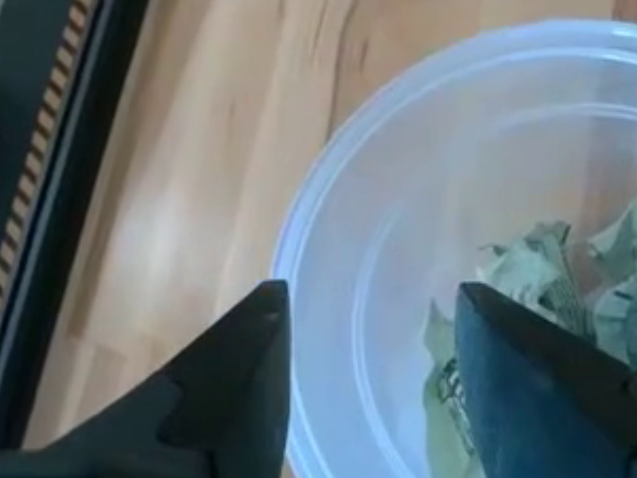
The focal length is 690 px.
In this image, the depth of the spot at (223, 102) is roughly 292 mm.
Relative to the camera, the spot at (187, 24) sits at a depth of 318 mm.
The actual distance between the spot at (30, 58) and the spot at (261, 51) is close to 1945 mm.
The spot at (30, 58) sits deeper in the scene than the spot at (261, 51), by 1699 mm.
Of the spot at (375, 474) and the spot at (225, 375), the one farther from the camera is the spot at (375, 474).
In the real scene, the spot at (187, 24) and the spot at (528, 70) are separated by 221 mm, point to point.
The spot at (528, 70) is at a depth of 135 mm.
